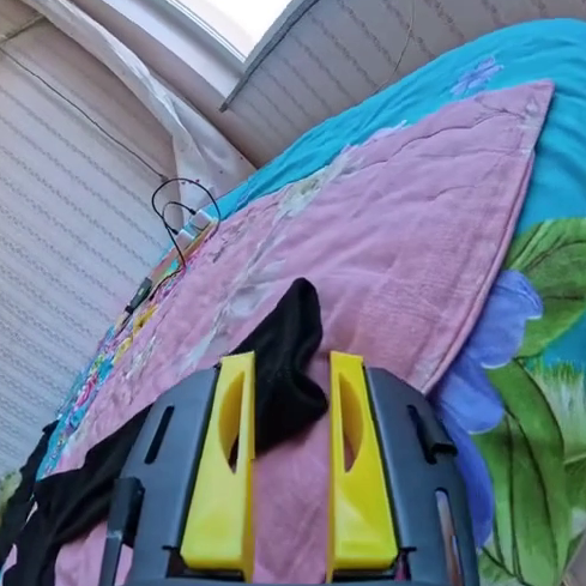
Tell me the distance between point (x=168, y=98) and point (x=448, y=185). (Unit: metres)
2.10m
For the log: distance between point (x=35, y=421) and point (x=106, y=258) in metres?
1.13m
how much further back is point (x=35, y=421) compared to point (x=448, y=185)
(Unit: metres)
1.35m
